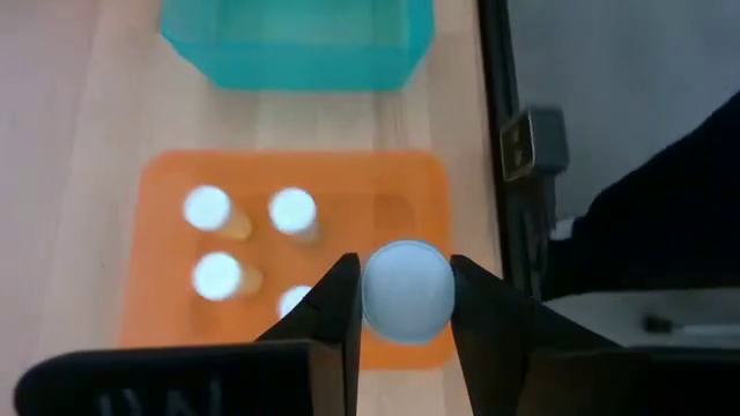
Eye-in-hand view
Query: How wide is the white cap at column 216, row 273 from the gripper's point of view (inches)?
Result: 1.0 in
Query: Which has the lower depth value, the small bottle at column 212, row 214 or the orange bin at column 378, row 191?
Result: The small bottle
